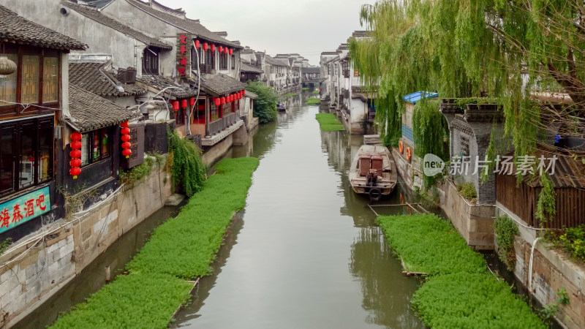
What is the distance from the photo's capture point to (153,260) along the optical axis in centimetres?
1280

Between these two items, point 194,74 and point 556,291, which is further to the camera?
point 194,74

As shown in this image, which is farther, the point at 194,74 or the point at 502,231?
the point at 194,74

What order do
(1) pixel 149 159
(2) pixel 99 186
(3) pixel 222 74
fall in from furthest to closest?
(3) pixel 222 74 > (1) pixel 149 159 > (2) pixel 99 186

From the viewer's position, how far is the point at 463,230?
14547mm

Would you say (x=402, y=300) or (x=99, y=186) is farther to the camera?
(x=99, y=186)

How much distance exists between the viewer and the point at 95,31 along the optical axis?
21.3 meters

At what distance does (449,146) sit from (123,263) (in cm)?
1145

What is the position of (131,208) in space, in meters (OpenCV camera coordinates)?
(-5.06, 1.37, 15.79)

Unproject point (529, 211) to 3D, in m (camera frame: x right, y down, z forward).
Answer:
(5.25, 1.04, 11.12)

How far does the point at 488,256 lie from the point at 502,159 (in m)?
2.62

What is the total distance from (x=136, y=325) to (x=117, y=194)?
6.08m

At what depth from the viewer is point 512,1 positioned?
10719 mm

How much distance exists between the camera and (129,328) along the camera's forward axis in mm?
9227

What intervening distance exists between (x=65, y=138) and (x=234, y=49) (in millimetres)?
26826

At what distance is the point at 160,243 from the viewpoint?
14.1 metres

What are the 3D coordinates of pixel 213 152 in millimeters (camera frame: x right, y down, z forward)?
(-4382, -666, 27797)

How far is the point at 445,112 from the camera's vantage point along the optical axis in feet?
51.5

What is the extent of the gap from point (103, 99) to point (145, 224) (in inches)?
170

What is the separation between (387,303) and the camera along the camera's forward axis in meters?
11.3

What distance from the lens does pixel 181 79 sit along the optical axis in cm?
2469

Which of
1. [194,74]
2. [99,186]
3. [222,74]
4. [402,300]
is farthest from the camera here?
[222,74]

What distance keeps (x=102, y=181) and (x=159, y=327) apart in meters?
5.78
